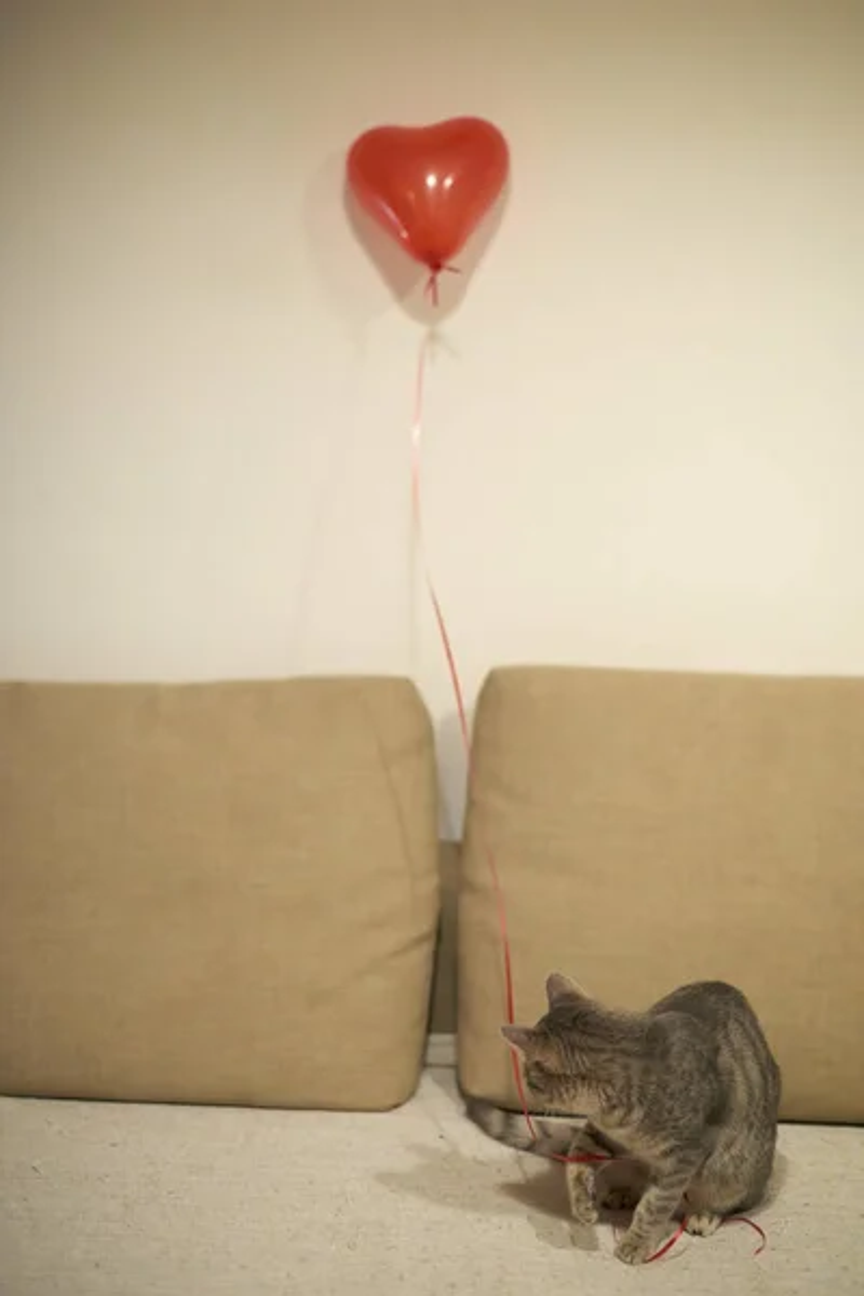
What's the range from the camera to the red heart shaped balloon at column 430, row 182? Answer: ~203.7 centimeters.
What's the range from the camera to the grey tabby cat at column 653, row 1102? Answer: ~167.3 centimeters.
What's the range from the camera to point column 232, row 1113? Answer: ~198.6 centimeters.
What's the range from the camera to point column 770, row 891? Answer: ~197.8 centimeters.
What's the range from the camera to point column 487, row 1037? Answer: ~200.0 centimeters.
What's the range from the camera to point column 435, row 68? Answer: ~216.4 centimeters.
